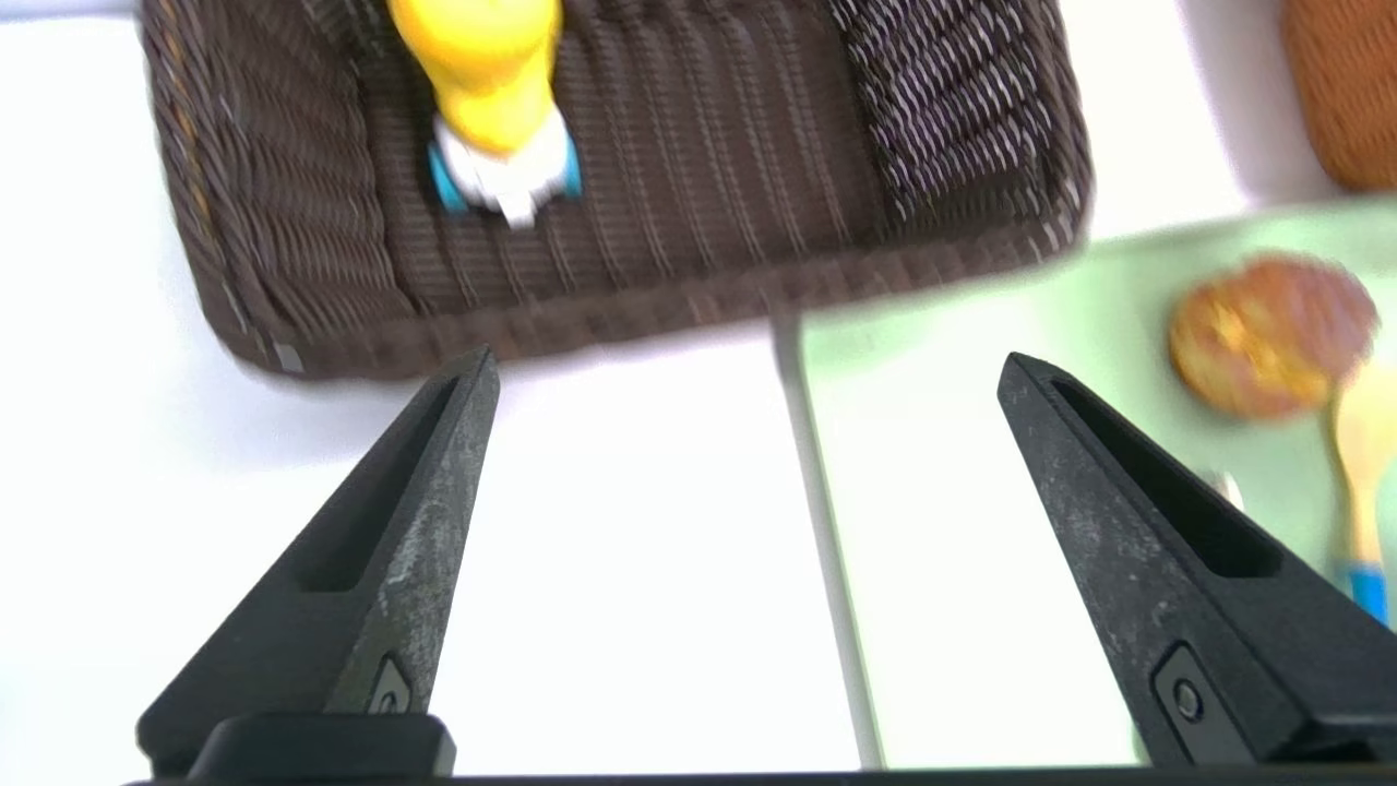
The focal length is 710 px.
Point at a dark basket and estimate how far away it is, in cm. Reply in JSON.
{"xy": [832, 143], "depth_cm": 34.4}
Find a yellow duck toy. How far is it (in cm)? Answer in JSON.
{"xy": [482, 42], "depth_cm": 21.7}
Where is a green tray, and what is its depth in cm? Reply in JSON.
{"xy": [929, 489], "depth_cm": 33.1}
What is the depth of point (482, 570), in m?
0.302
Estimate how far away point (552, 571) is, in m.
0.306
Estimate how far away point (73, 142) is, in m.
0.311
